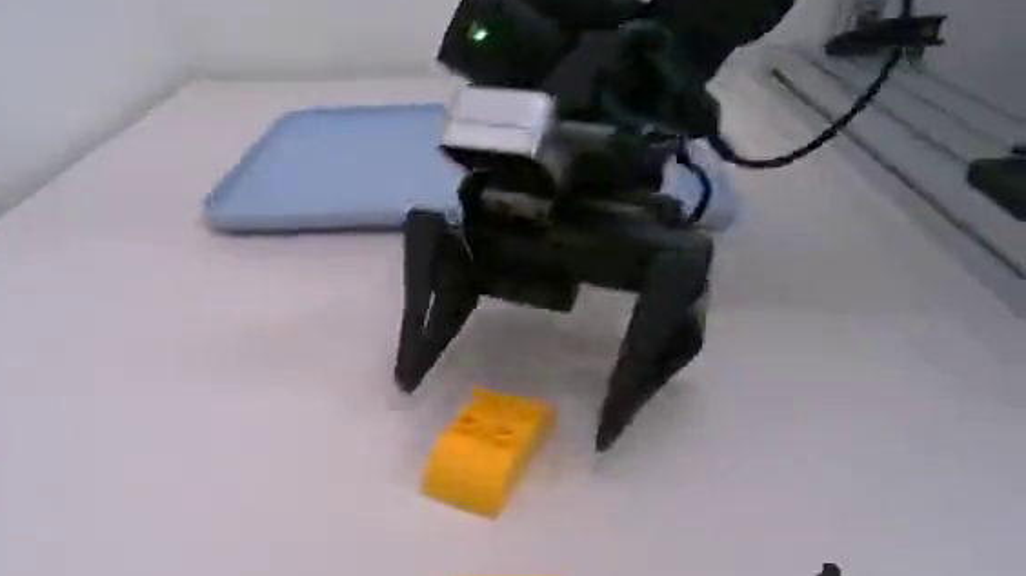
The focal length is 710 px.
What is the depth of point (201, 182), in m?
0.591
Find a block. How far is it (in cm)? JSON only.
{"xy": [493, 438], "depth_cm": 28.5}
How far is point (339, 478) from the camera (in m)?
0.299
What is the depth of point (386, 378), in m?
0.355
